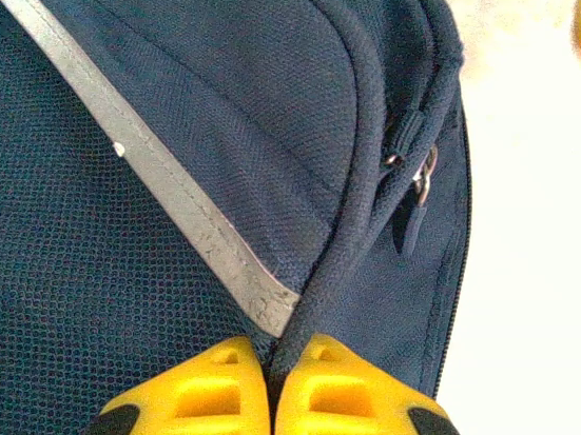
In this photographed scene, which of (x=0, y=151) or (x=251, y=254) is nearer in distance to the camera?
(x=251, y=254)

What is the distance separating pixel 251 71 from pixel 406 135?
0.133ft

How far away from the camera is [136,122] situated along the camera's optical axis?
0.100 metres

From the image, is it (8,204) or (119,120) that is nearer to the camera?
(119,120)

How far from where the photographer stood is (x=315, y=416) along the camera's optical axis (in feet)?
0.202

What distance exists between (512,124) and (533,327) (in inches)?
4.93

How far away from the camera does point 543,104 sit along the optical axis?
27.3cm

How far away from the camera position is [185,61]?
0.358 feet

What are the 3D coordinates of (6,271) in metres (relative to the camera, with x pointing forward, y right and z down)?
(0.124, -0.089, 0.017)

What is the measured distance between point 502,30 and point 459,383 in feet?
0.799

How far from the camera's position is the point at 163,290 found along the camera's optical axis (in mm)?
117

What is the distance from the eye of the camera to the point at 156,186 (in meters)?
0.094

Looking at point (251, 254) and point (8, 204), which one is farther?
point (8, 204)

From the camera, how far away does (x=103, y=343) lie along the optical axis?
11.4cm

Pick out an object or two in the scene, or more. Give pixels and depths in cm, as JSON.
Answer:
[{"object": "backpack", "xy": [96, 271], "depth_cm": 12.3}]

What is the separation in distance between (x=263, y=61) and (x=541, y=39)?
0.933 ft

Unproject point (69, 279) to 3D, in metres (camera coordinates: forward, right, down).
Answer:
(0.122, -0.067, 0.019)

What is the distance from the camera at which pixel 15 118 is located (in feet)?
0.496
